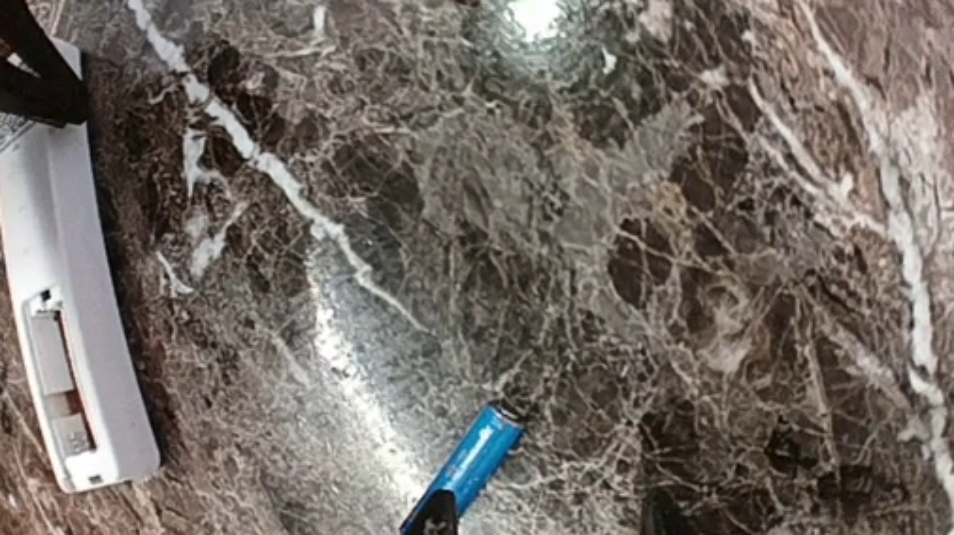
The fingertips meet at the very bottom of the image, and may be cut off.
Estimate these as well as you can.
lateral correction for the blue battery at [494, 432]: left: 0.5 inches
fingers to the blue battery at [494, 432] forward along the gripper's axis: 1.5 inches
